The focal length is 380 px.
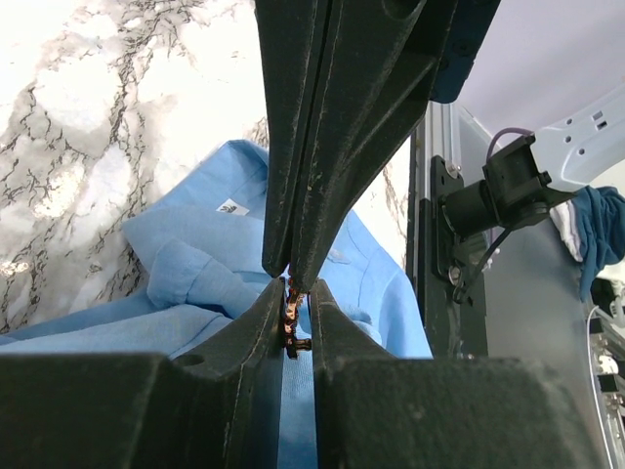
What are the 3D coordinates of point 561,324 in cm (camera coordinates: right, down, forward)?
(43.1, 15.0, 66.4)

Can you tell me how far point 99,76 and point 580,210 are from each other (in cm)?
88.5

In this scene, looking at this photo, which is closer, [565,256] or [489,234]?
[489,234]

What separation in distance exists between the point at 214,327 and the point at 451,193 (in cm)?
42.5

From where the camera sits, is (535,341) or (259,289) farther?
(535,341)

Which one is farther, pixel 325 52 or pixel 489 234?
pixel 489 234

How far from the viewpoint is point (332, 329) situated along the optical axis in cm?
9.3

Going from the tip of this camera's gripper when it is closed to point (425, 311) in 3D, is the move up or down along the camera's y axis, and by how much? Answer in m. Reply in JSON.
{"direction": "down", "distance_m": 0.061}

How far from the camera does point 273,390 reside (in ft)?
0.343

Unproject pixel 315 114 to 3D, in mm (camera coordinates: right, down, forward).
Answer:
(0, -30, 92)

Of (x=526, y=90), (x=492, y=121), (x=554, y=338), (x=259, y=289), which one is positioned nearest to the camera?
(x=259, y=289)

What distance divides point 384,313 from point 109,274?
23.6 centimetres

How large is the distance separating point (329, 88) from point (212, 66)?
290mm

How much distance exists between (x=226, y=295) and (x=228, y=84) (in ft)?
0.794

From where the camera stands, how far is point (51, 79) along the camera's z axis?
241mm

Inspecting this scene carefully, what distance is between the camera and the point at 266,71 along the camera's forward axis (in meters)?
0.091

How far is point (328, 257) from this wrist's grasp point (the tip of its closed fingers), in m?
0.190

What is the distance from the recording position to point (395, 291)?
0.366 metres

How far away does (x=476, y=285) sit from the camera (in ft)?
1.652

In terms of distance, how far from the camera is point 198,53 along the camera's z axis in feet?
1.083

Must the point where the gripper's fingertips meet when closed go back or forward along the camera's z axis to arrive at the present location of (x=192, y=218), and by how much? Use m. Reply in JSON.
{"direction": "forward", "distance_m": 0.059}

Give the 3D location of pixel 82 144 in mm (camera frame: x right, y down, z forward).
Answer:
(-147, -60, 240)

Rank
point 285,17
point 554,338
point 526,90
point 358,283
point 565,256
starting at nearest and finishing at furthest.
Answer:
1. point 285,17
2. point 358,283
3. point 554,338
4. point 526,90
5. point 565,256

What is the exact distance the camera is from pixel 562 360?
2.018 feet

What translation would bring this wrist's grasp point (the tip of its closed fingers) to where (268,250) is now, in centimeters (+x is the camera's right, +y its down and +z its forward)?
(-0.7, -1.5, -3.8)

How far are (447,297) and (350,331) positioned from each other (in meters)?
0.396

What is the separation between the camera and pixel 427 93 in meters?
0.129
